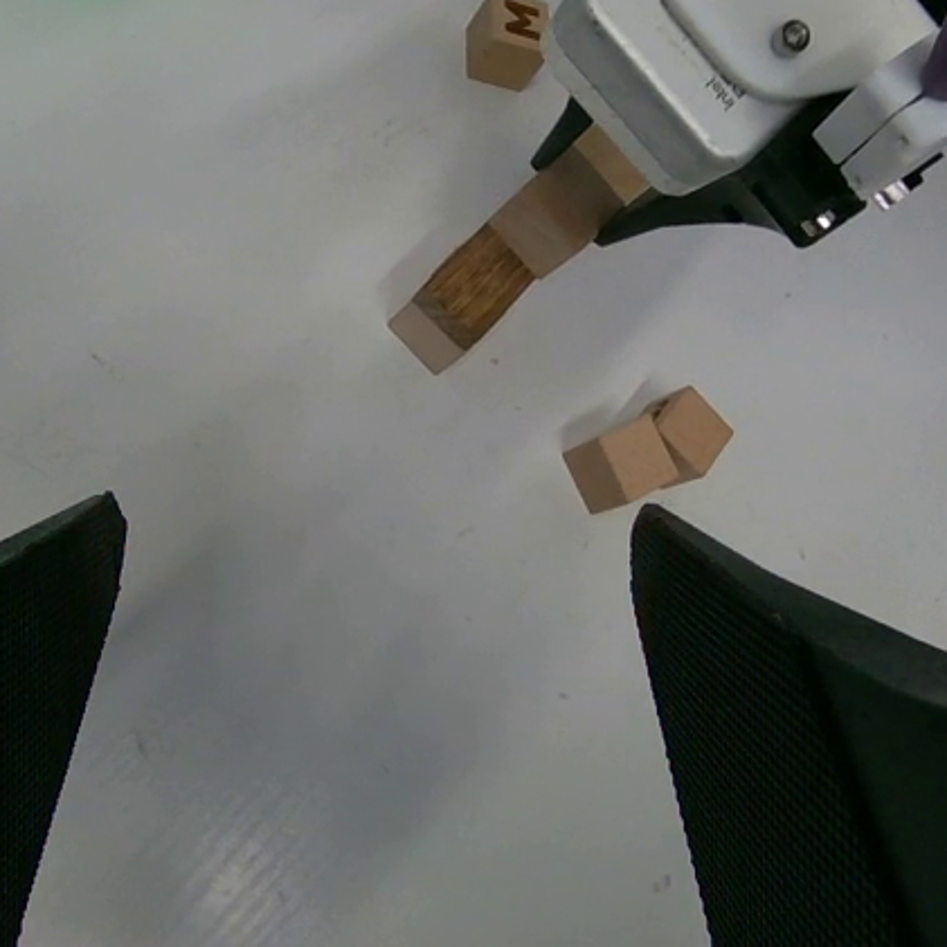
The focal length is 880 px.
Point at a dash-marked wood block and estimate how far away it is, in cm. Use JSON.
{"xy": [696, 435], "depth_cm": 37.8}
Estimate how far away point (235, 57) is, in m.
0.378
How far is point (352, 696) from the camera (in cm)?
32.3
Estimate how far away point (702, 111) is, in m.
0.141
